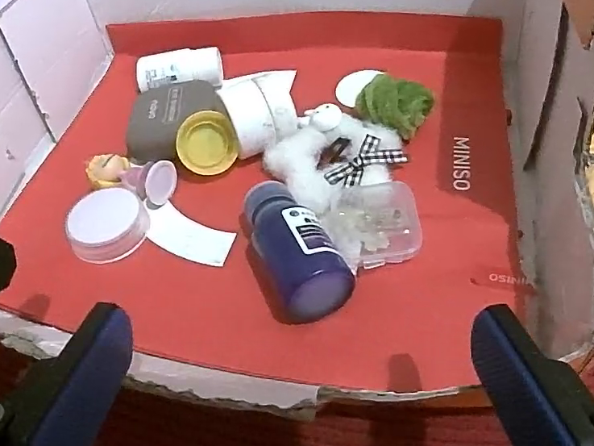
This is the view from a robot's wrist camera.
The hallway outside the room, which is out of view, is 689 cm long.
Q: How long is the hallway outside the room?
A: The hallway is 689 cm long.
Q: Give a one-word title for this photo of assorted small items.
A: Clutter
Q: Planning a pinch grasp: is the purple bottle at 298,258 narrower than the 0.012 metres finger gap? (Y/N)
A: N.
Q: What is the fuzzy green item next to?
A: The fuzzy green item is next to a flat, round white object.
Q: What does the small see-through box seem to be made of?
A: Clear plastic
